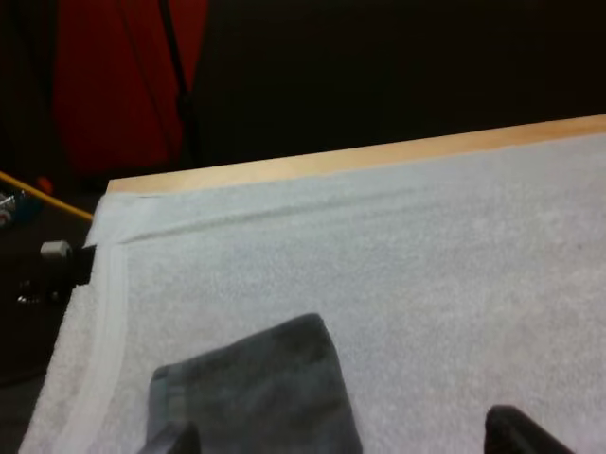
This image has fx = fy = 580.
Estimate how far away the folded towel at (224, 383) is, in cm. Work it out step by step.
Real size ≈ 14.9 cm
Opposite edges: (151, 383), (344, 383)
Apparent size = 344 − 151 = 193 px
Distance from the camera = focal length × real size ÷ apparent size = 580 × 14.9 ÷ 193 = 44.8 cm
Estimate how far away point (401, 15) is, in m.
1.043
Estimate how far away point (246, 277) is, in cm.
55.7
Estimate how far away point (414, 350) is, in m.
0.473
